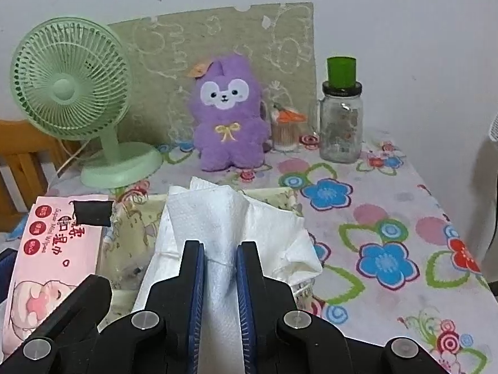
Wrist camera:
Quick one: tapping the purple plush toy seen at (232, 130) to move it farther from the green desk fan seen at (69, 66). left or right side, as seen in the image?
left

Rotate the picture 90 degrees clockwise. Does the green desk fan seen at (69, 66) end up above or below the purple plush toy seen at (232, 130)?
above

